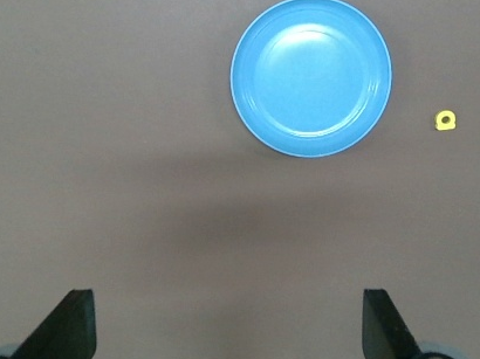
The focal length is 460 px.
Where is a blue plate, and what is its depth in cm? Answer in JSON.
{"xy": [310, 63], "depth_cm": 56.7}
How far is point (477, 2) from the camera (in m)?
0.566
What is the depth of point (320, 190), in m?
0.600
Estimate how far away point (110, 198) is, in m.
0.597
